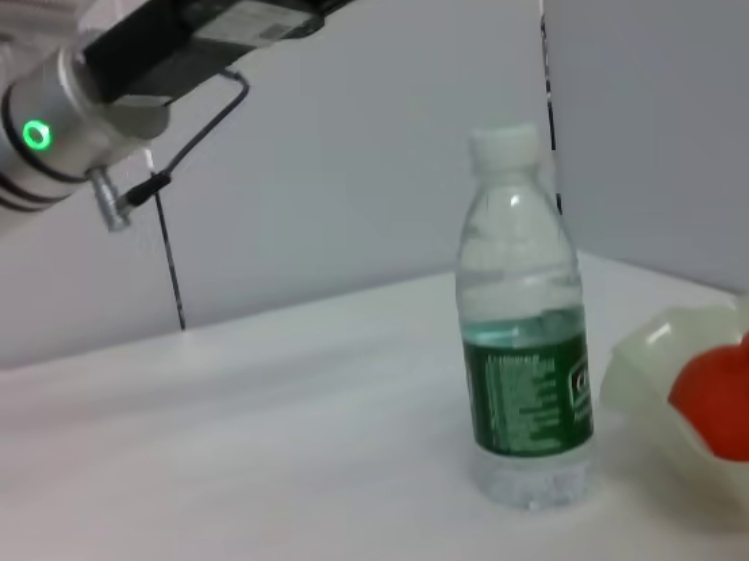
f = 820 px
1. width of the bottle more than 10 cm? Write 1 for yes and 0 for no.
0
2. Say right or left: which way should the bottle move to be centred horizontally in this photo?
left
